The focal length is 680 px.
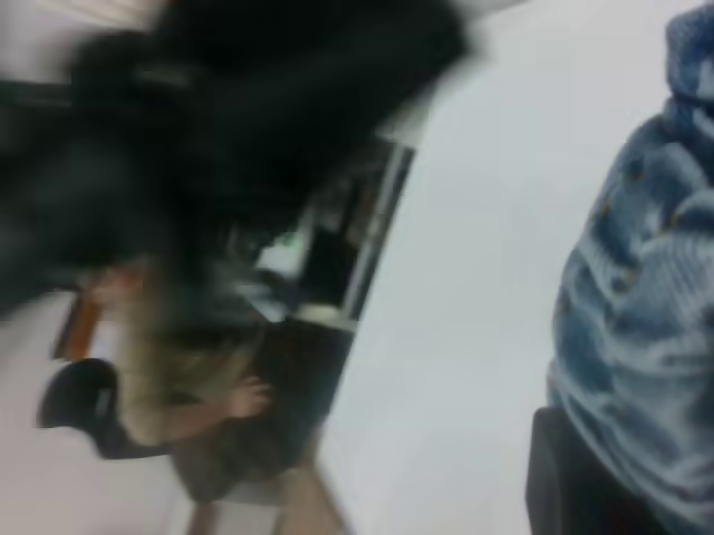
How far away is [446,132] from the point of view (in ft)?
2.792

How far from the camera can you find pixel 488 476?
57.3cm

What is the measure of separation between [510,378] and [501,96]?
32.9cm

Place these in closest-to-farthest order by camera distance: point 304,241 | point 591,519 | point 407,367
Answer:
point 591,519
point 407,367
point 304,241

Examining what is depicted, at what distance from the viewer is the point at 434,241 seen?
0.793 metres

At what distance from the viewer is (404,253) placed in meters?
0.860

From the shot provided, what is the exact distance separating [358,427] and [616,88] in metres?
0.485

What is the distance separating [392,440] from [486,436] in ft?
0.587

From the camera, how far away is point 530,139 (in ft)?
2.195

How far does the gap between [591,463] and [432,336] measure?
63.4cm

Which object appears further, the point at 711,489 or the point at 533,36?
the point at 533,36

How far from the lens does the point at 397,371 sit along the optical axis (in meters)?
0.784

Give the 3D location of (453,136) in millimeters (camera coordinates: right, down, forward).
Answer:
(124, -168, 828)

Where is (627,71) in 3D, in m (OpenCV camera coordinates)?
(0.227, -0.167, 0.564)

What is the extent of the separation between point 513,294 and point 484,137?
0.725ft

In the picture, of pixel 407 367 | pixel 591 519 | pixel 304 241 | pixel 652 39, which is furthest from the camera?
pixel 304 241

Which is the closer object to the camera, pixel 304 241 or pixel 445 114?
pixel 445 114

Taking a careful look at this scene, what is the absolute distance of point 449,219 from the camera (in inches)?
30.62

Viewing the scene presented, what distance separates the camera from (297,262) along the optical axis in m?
1.897

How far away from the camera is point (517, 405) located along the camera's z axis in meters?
0.565

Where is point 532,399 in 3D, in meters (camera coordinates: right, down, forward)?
(0.146, 0.101, 0.549)

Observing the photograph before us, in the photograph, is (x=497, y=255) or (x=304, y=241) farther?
(x=304, y=241)

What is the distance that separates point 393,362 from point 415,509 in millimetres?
185
